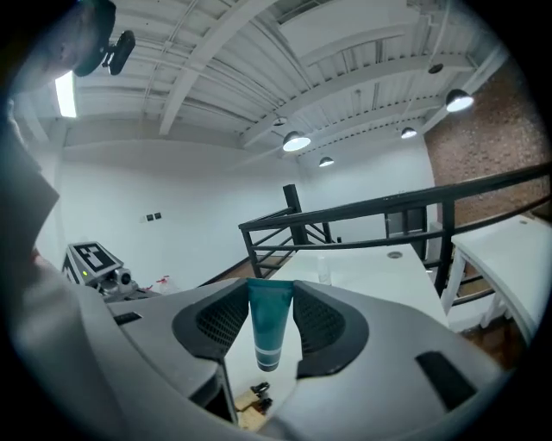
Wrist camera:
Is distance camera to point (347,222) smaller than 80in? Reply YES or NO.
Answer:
NO.
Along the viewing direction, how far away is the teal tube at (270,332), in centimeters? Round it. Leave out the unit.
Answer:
10
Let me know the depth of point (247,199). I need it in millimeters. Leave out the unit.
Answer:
3056
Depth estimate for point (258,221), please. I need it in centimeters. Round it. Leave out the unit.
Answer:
104
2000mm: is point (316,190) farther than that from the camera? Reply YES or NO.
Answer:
YES.
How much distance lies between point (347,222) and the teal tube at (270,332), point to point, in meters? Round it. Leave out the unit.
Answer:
5.91
